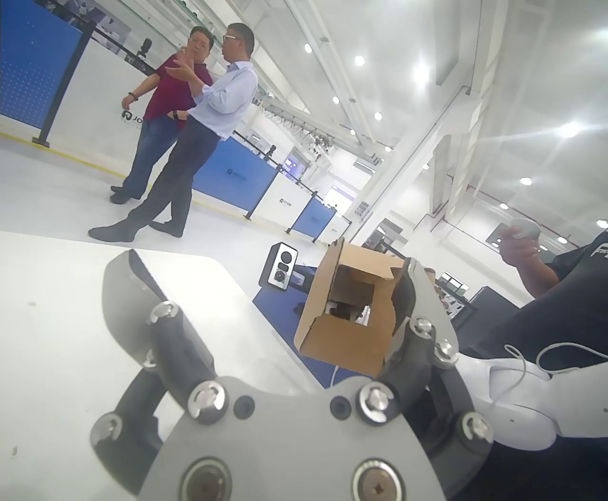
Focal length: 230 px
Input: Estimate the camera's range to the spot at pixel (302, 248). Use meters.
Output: 4.805 meters
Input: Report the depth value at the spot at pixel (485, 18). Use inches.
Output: 122.5 inches
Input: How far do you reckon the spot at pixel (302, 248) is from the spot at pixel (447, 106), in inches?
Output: 172.8 inches
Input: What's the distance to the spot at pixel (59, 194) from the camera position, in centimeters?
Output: 166.4 centimeters
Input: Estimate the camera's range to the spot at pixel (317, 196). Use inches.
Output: 203.4 inches
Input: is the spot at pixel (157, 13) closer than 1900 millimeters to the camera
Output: no
